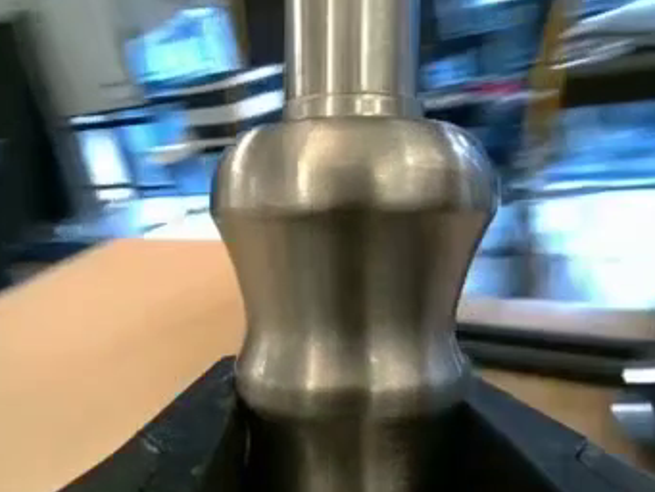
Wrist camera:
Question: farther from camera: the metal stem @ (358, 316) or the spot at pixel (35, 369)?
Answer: spot at pixel (35, 369)

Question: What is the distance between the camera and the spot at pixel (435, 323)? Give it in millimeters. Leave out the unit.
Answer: 83

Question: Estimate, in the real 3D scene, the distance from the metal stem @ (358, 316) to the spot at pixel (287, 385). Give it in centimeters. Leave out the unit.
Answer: 1.3

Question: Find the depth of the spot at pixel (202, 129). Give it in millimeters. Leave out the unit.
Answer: 2191

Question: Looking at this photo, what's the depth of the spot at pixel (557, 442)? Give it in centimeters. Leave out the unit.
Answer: 7.4

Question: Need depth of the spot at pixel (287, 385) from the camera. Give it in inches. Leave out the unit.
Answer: 3.1

